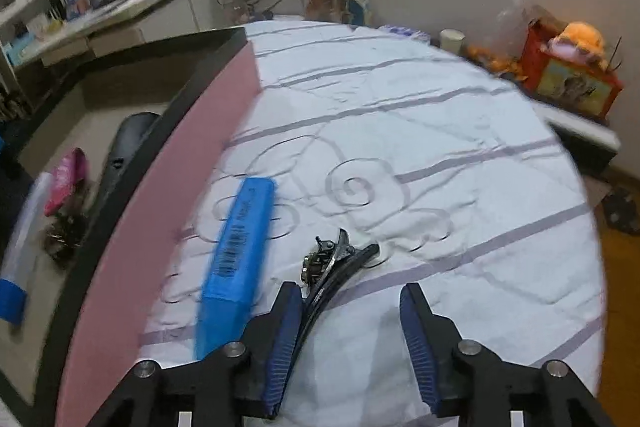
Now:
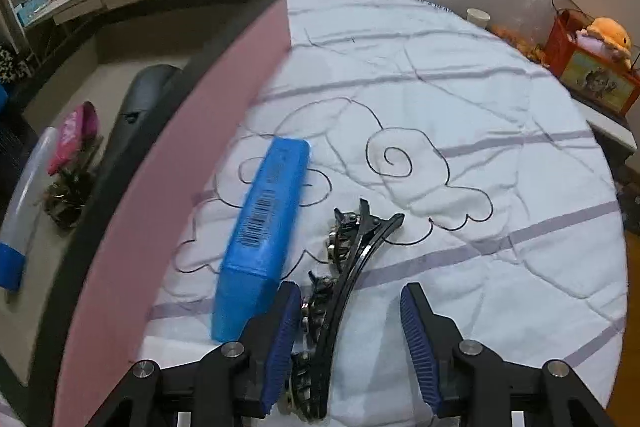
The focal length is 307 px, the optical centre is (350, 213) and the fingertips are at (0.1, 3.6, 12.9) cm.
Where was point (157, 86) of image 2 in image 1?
[139, 133]
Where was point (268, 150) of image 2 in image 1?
[239, 189]
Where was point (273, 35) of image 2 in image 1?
[242, 79]
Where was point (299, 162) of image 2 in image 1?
[265, 200]
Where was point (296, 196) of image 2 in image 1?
[265, 230]
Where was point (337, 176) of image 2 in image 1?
[302, 209]
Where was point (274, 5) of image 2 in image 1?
[242, 49]
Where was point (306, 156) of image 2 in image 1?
[272, 194]
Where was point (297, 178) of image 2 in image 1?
[264, 214]
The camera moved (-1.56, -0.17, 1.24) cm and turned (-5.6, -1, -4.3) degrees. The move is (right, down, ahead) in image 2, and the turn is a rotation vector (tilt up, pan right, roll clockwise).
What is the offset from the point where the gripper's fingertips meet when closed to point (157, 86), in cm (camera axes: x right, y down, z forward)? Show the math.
Same point in image 1: (139, 133)
Lens distortion: too large to triangulate
Depth by eye: about 16.6 cm
Right of the camera: about -13.2 cm
Down from the camera: about -8.7 cm
From the fingertips = (right, down, depth) - fingertips = (-13.2, -8.7, 16.6) - (0.1, 3.6, 12.9) = (-13.3, -12.3, 3.7) cm
Between the fingers? no
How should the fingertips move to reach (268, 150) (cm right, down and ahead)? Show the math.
Same point in image 1: (239, 189)
Lens distortion: too large to triangulate
Depth by eye: about 14.8 cm
Right of the camera: about -4.1 cm
Down from the camera: about -3.2 cm
From the fingertips = (right, down, depth) - fingertips = (-4.1, -3.2, 14.8) - (0.1, 3.6, 12.9) = (-4.2, -6.8, 1.9) cm
Between the fingers? no
